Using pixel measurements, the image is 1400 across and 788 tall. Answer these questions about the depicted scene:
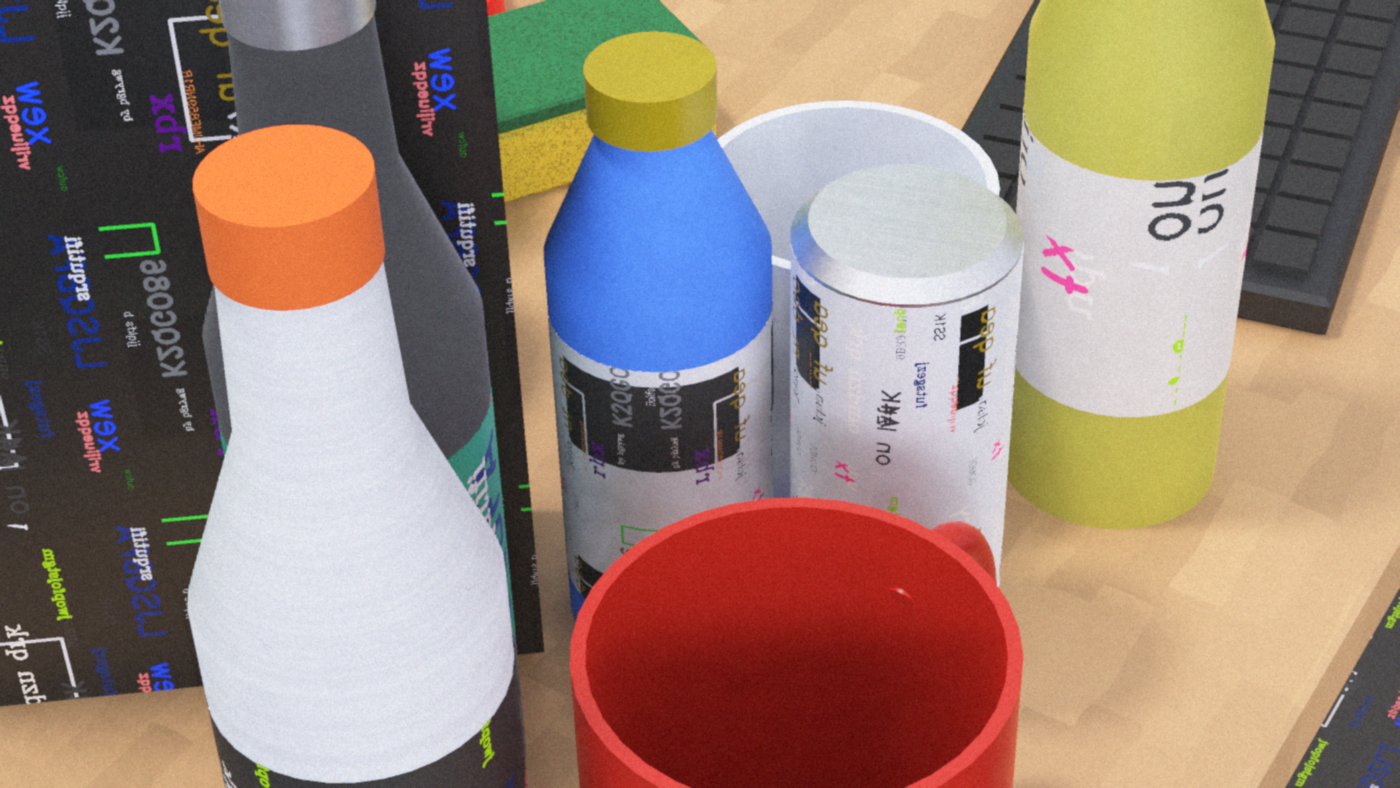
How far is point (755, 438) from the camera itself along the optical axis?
0.612 meters

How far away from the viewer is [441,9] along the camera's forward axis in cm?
52.8

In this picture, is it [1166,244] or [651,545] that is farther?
[1166,244]

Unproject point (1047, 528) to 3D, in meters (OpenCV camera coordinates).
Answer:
(0.095, 0.037, 0.684)

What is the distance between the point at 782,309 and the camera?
0.625 m

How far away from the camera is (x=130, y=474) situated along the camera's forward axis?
1.960 ft

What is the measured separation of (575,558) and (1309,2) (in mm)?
373

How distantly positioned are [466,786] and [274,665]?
0.050m

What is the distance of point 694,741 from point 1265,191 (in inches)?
12.30

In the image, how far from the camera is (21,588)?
0.616 meters

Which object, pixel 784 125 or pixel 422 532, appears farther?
pixel 784 125

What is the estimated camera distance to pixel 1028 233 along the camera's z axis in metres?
0.645

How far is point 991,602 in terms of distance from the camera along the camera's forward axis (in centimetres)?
50.3

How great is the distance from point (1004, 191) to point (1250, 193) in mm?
155

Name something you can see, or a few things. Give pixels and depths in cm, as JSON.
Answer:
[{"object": "bottle", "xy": [656, 310], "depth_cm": 57.3}, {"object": "mug", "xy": [798, 655], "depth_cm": 55.4}]

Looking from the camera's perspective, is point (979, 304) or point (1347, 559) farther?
point (1347, 559)

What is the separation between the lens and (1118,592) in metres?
0.664

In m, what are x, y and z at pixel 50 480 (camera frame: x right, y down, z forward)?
(-0.155, 0.021, 0.596)
